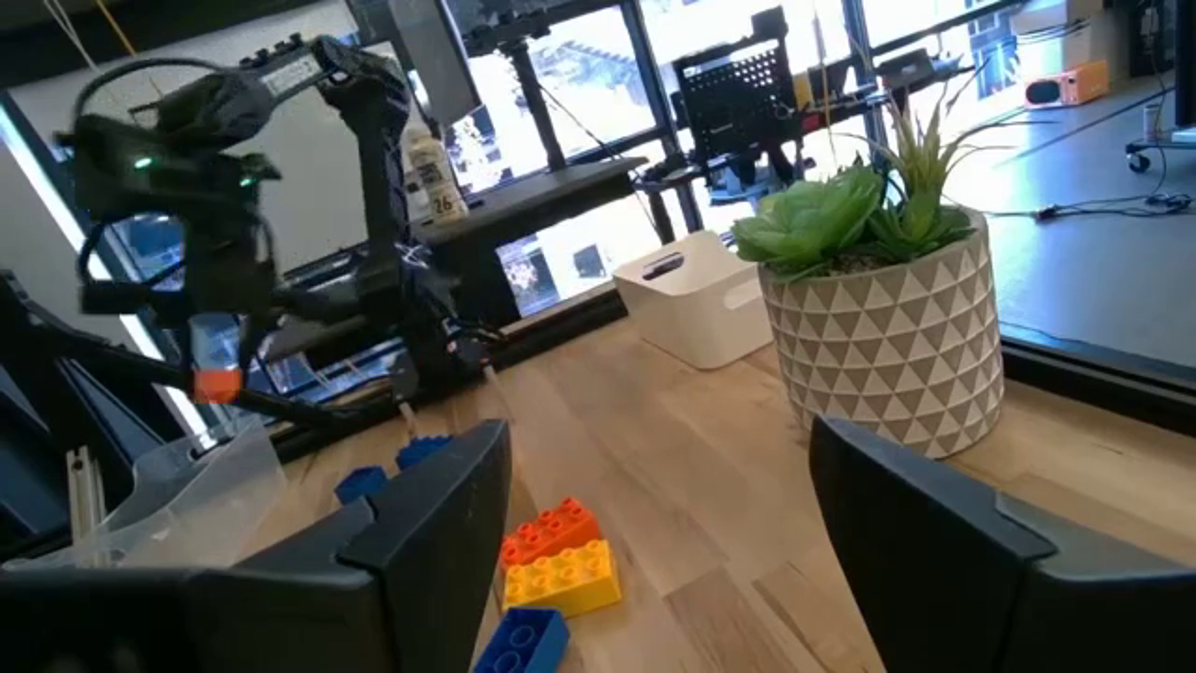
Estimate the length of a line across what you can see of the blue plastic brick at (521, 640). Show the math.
Physical span: about 3.9 cm
Edge pixels: (492, 640), (567, 640)
Span in the image = 567 - 492 = 75 px
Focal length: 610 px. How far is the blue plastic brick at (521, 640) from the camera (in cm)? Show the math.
Depth = focal length * physical span / span in the image = 610 * 3.9 / 75 = 31.7 cm
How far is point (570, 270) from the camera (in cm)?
331.6
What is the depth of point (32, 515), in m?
2.27
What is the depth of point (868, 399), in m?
0.35
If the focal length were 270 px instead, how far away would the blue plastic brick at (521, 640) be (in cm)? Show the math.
Depth = focal length * physical span / span in the image = 270 * 3.9 / 75 = 14.0 cm
